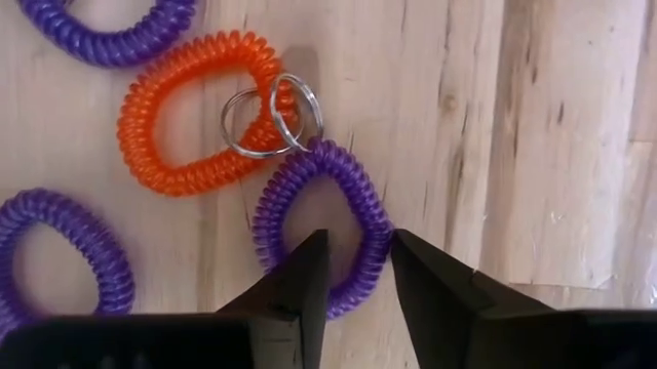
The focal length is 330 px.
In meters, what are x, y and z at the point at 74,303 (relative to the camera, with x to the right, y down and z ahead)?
(-0.081, 0.037, 0.104)

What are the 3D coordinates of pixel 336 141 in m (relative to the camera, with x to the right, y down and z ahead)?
(0.001, -0.013, 0.100)

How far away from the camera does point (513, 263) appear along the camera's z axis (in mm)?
105

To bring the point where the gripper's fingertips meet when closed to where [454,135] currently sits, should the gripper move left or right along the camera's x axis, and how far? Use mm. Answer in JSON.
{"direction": "right", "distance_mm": 26}

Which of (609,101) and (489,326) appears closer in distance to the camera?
(489,326)

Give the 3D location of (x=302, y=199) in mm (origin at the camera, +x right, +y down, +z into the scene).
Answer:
(-9, 4, 102)

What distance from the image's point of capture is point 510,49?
0.099 metres

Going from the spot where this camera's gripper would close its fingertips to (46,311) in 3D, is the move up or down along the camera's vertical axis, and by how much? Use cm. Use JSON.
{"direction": "down", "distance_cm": 2.1}

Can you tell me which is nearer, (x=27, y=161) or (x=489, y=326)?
(x=489, y=326)

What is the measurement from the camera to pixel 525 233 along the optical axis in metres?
0.104

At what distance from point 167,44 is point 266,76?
0.100 feet

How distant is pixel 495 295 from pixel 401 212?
0.042m

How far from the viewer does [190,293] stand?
103 mm

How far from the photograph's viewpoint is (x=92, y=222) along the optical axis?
100 millimetres

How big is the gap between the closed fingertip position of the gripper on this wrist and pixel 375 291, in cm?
1.6

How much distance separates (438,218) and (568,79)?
58mm

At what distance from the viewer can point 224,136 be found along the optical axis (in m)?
0.098

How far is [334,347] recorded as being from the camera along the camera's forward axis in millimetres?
105

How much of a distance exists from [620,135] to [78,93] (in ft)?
0.541

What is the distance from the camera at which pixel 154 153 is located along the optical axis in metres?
0.098

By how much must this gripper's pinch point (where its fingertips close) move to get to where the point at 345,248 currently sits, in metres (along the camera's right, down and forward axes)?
(-0.006, 0.001, -0.006)

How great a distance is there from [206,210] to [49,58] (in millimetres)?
63

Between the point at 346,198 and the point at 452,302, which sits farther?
the point at 346,198

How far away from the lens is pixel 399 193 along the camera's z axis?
100 millimetres
